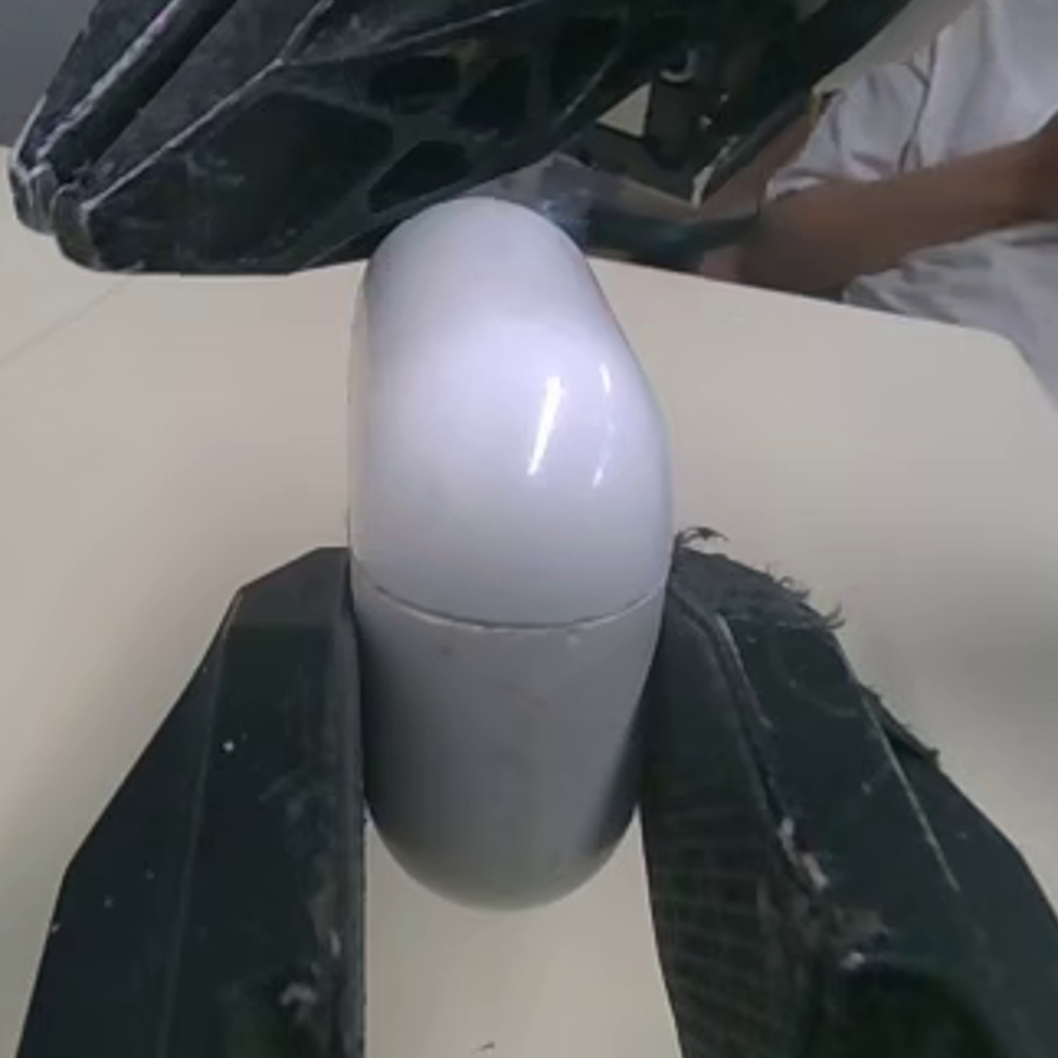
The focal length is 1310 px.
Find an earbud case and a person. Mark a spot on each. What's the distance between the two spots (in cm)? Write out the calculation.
Earbud case: at (496, 447), depth ≈ 7.6 cm
Person: at (977, 188), depth ≈ 93.6 cm
Gap across the image ≈ 47.1 cm
Depth gap = 93.6 − 7.6 = 86.0 cm
Distance = √(gap across the image² + depth gap²) = √(47.1² + 86.0²) = 98.1 cm
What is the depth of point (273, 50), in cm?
8.8
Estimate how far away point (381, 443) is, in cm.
8.0
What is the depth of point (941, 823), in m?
0.07
